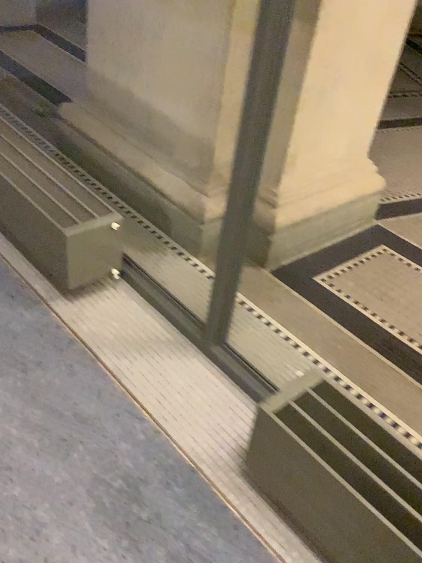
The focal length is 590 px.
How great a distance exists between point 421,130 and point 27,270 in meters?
2.66

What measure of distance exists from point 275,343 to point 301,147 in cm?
70

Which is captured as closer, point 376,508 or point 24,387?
point 376,508

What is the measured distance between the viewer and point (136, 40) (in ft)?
7.26

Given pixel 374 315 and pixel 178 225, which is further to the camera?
pixel 178 225

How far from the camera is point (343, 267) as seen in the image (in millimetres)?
2304

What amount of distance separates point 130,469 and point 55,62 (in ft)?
9.87

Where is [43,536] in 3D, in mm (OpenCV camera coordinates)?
(-360, 549, 1300)

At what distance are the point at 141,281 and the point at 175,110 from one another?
2.30 ft

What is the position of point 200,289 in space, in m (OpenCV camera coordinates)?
(-0.04, 0.03, 2.08)

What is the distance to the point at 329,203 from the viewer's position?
231 centimetres

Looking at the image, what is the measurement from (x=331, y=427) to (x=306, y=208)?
3.73 ft

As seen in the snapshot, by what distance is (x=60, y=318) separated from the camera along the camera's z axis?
1.86 meters

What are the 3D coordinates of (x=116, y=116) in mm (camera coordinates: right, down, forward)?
(-391, -684, 2463)

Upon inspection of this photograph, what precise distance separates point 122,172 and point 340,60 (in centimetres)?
100

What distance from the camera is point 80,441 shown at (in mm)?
1503

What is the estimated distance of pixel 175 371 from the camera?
175cm

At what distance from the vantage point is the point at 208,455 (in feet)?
4.98

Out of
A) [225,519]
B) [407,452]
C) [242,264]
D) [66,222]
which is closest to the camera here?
[407,452]

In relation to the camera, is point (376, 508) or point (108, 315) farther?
point (108, 315)

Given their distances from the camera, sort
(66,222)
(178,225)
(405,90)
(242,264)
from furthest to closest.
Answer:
(405,90), (178,225), (66,222), (242,264)

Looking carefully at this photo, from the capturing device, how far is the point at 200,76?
81.8 inches

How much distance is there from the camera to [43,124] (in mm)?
2988
